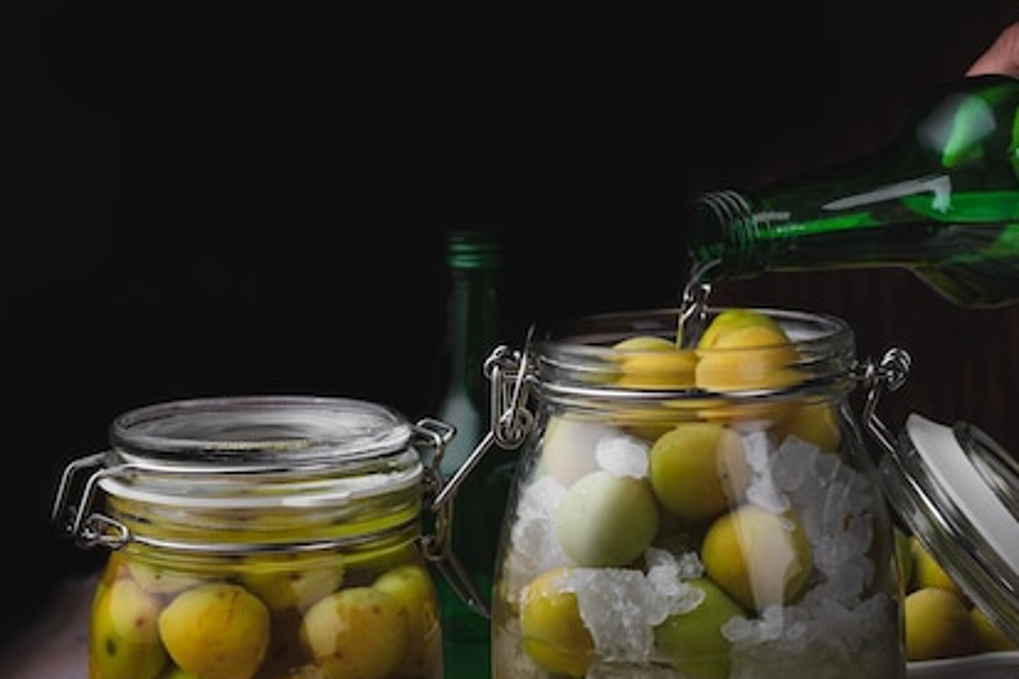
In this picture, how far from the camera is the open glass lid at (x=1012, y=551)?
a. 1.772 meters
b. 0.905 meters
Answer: b.
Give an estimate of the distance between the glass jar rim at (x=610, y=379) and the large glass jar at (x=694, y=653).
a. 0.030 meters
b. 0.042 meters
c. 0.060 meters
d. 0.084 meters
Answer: d.
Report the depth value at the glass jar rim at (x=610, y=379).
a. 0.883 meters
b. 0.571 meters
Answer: a.
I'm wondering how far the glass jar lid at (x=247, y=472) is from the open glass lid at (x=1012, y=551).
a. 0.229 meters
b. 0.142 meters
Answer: a.
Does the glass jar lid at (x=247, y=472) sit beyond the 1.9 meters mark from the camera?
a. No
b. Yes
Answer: a.
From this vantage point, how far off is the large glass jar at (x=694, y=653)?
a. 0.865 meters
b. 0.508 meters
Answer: a.
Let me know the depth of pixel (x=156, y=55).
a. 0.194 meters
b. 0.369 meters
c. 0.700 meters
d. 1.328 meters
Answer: d.
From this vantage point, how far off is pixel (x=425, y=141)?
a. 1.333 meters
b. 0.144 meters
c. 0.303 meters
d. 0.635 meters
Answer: a.
